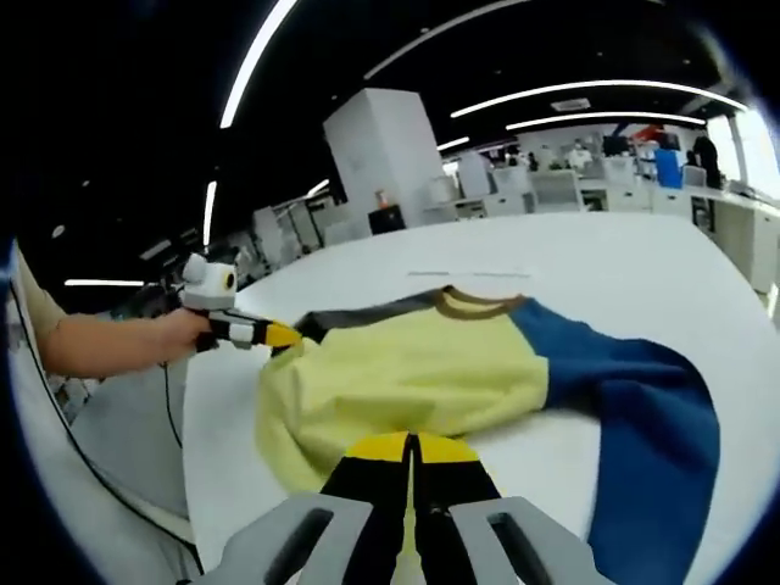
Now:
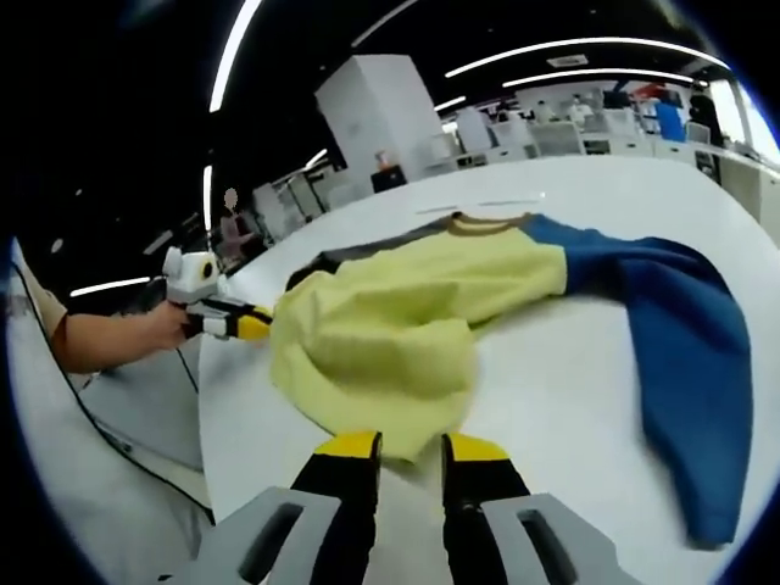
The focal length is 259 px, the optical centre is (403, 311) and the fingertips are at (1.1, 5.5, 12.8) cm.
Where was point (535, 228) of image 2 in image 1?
[525, 317]
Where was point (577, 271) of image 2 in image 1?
[558, 386]
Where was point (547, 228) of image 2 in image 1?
[537, 318]
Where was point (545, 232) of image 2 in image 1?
[534, 324]
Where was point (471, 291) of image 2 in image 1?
[449, 408]
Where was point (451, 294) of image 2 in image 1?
[429, 411]
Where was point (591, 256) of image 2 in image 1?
[574, 373]
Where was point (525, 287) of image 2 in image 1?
[504, 404]
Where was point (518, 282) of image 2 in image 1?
[497, 398]
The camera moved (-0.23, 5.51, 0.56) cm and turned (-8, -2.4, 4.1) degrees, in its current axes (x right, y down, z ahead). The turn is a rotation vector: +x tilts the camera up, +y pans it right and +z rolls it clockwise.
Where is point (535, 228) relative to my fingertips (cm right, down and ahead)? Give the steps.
Match in image 1: (525, 317)
Lens distortion: too large to triangulate
Depth ≈ 26.2 cm
Right of the camera ≈ 15.4 cm
Down from the camera ≈ -9.7 cm
Offset = (right, down, depth) - fingertips = (15.4, -9.7, 26.2) - (1.1, 5.5, 12.8) = (14.3, -15.2, 13.4) cm
Between the fingers? no
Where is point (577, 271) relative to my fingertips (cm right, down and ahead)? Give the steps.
Match in image 1: (558, 386)
Lens distortion: too large to triangulate
Depth ≈ 15.8 cm
Right of the camera ≈ 12.8 cm
Down from the camera ≈ -3.0 cm
Offset = (right, down, depth) - fingertips = (12.8, -3.0, 15.8) - (1.1, 5.5, 12.8) = (11.7, -8.5, 3.0) cm
Between the fingers? no
